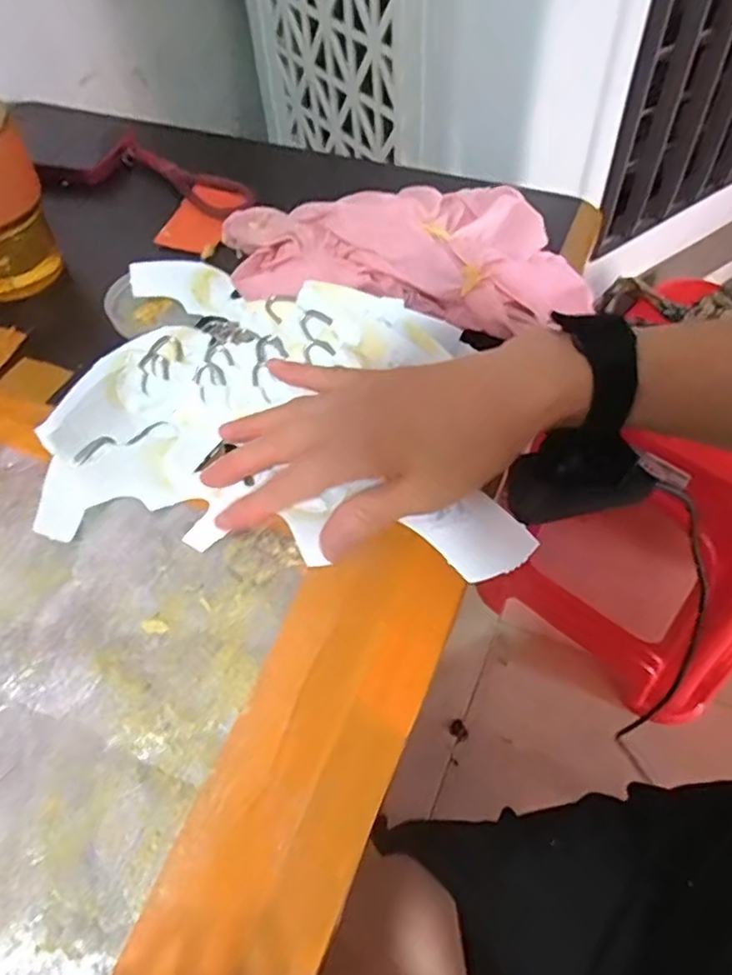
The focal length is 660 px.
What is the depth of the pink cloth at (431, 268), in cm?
43.0
